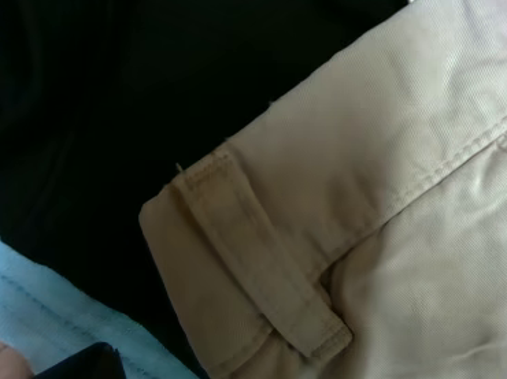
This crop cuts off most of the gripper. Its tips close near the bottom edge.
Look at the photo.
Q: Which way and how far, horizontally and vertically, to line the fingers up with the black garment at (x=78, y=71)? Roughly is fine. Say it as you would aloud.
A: fifty millimetres left / fifty-eight millimetres up
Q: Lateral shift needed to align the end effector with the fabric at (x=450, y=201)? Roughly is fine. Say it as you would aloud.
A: thirty-two millimetres right
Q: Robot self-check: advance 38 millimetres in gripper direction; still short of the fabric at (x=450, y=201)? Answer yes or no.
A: no
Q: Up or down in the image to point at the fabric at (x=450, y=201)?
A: up
